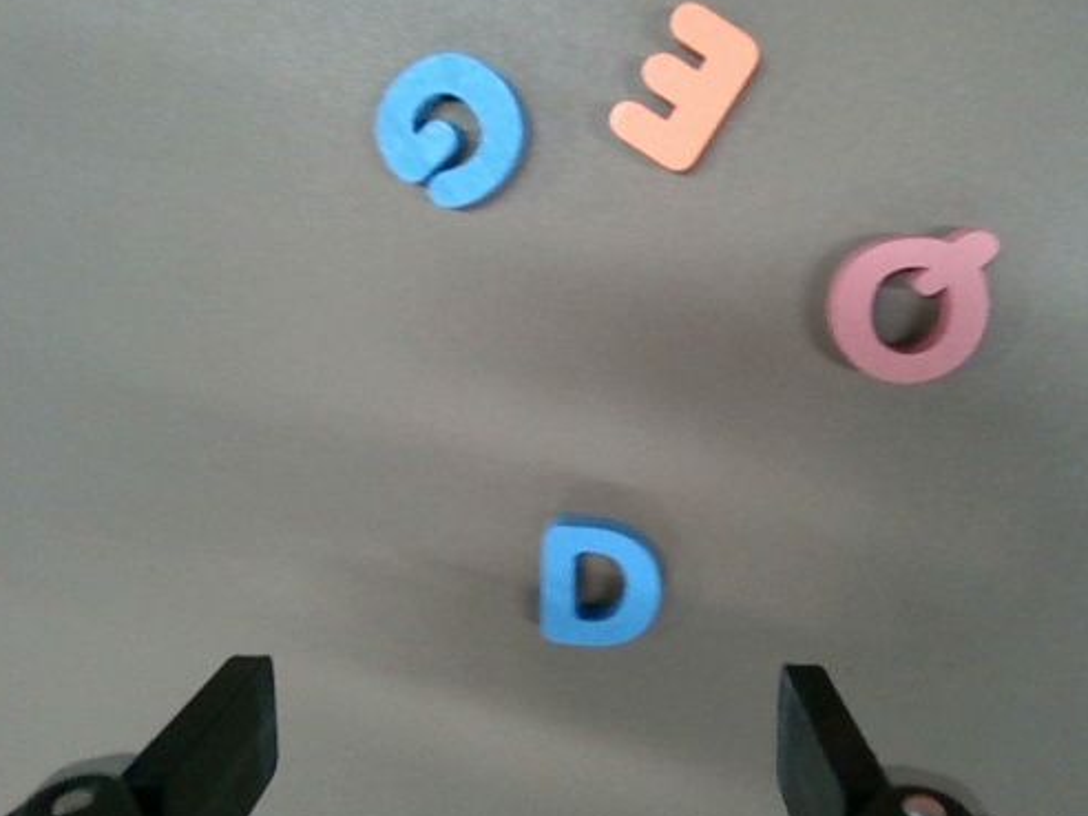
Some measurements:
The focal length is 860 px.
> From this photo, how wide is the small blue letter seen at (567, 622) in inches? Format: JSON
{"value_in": 1.1}
